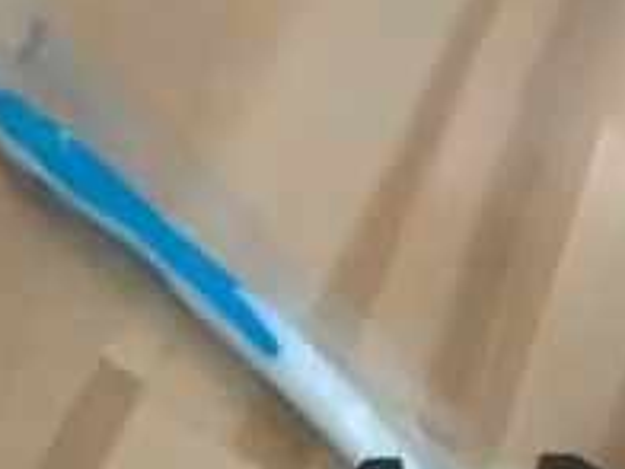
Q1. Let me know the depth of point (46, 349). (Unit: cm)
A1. From the viewpoint of this photo, point (46, 349) is 16.2 cm away.

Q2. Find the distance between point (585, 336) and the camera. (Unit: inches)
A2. The camera is separated from point (585, 336) by 9.6 in.

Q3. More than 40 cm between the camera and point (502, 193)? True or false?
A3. False

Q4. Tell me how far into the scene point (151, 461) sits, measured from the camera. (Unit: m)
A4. From the lens, point (151, 461) is about 0.167 m away.

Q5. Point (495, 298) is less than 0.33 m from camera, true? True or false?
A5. True

